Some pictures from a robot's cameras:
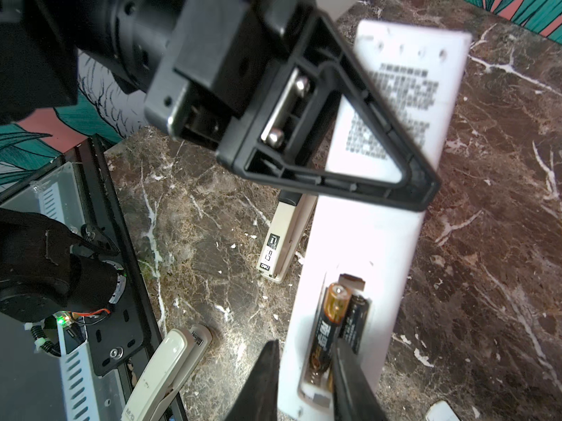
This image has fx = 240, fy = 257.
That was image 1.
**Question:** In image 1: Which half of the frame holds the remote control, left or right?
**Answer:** right

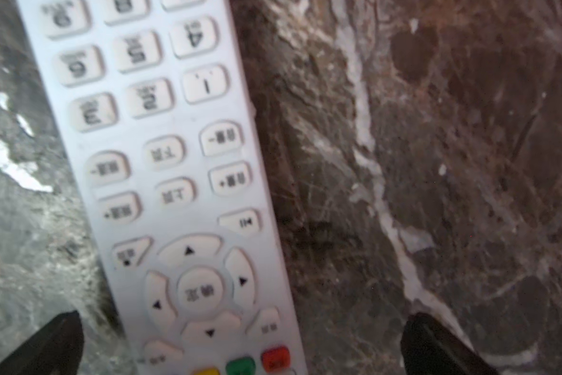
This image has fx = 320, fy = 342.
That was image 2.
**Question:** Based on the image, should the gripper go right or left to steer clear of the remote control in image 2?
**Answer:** right

